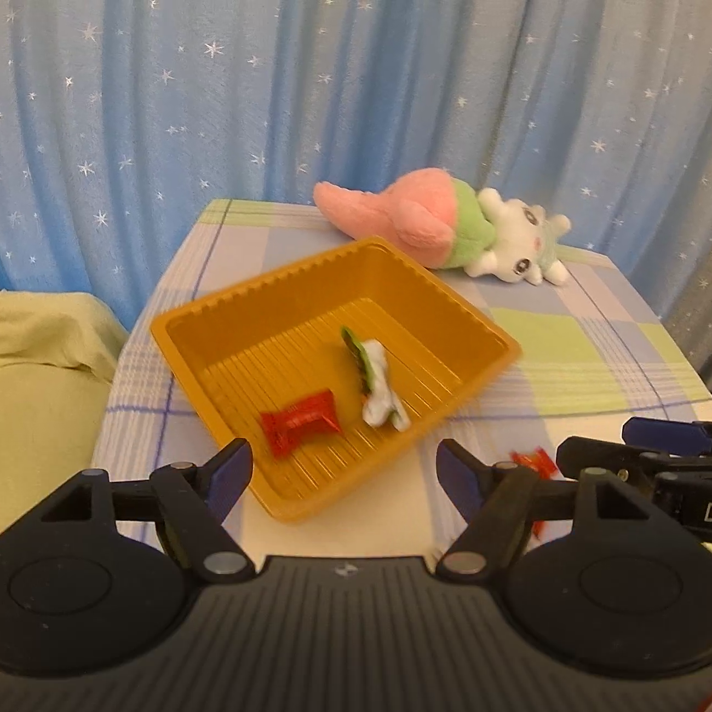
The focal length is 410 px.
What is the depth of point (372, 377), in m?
0.36
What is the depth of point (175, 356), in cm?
30.3
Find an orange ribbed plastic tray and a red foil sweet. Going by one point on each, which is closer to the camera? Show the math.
Orange ribbed plastic tray: pixel (247, 349), depth ≈ 40.0 cm
Red foil sweet: pixel (308, 416), depth ≈ 31.9 cm
Depths: 31.9 < 40.0
Answer: red foil sweet
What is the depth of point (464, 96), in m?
0.54
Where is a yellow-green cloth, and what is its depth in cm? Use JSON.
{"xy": [13, 369], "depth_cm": 72.0}
